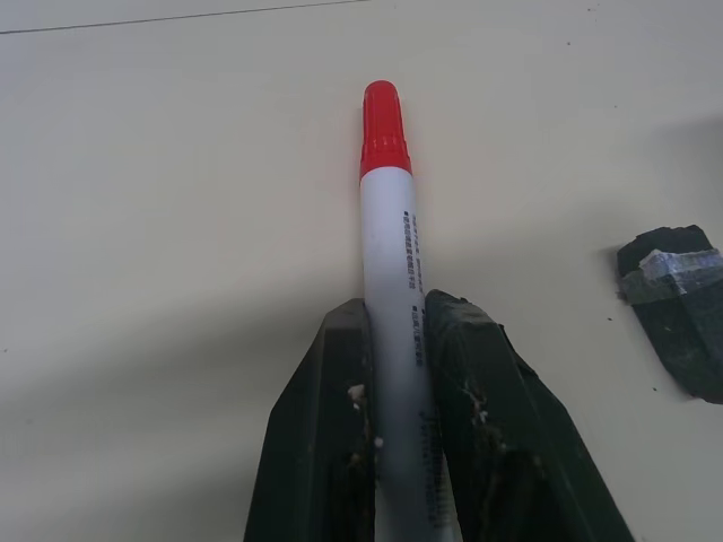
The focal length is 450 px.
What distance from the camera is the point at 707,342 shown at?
9.4cm

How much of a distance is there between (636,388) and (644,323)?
16 mm

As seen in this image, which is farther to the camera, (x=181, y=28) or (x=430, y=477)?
(x=181, y=28)

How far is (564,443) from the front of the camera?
2.37 inches

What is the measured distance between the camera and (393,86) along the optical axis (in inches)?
5.13

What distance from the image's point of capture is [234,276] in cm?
11.1

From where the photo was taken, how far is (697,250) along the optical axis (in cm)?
10.1

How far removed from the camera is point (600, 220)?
0.12 m

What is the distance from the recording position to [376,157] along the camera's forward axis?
11.4 cm

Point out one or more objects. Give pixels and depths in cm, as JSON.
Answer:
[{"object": "red marker", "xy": [390, 225], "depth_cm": 10.4}]

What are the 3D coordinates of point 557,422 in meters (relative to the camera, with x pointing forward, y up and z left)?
(0.063, -0.021, -0.028)

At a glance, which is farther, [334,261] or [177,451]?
[334,261]

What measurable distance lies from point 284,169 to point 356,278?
0.04 meters

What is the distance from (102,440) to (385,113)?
104 millimetres

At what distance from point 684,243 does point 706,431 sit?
0.04 metres

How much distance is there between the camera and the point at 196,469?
0.09 meters

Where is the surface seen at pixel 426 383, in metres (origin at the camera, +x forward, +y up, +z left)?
(0.085, -0.021, -0.012)

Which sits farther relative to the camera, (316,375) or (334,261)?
(334,261)
